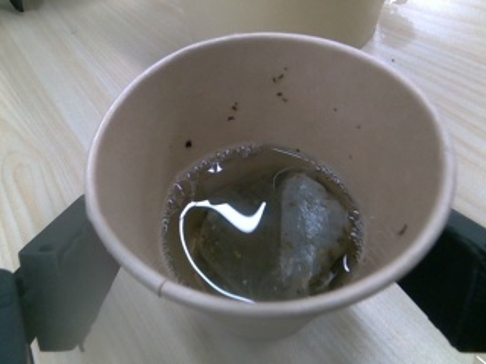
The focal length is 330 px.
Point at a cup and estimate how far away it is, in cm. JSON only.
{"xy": [353, 116], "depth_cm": 8.2}
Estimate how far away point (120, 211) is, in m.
0.069
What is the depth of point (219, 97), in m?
0.100
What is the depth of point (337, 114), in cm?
8.5
